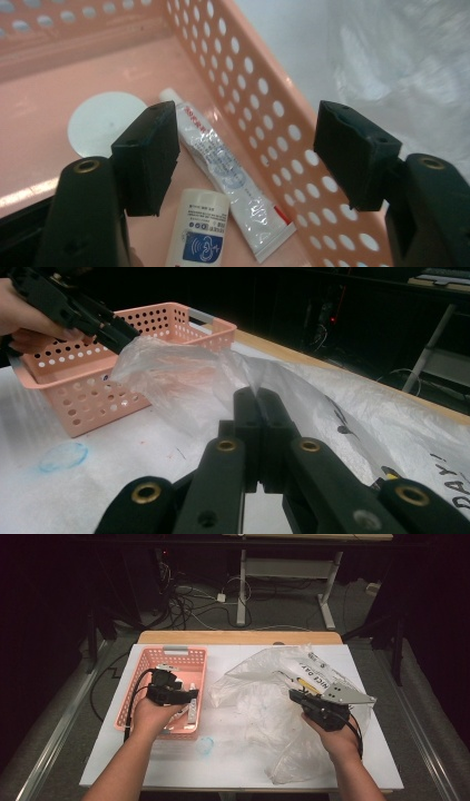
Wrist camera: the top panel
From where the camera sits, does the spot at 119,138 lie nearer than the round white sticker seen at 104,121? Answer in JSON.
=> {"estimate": true}
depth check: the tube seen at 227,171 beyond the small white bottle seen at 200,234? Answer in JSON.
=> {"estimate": true}
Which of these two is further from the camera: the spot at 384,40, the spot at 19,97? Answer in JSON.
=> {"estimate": "spot at 384,40"}
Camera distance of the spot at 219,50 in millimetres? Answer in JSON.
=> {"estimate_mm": 154}
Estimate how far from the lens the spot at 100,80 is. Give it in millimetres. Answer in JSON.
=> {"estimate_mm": 184}
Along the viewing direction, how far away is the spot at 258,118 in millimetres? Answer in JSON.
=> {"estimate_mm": 146}
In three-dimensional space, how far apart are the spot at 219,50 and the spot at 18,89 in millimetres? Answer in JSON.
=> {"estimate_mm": 147}
